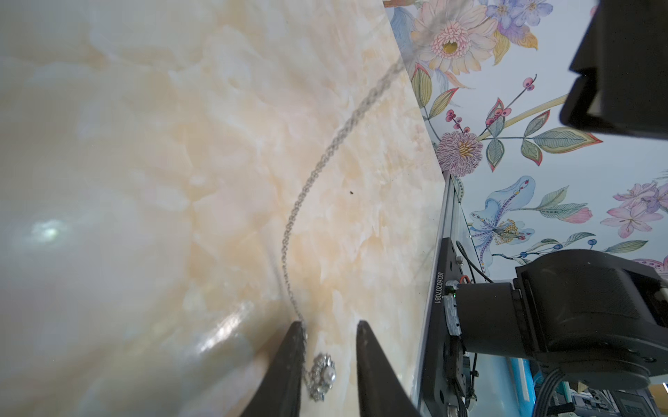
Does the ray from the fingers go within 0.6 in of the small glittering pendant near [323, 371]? No
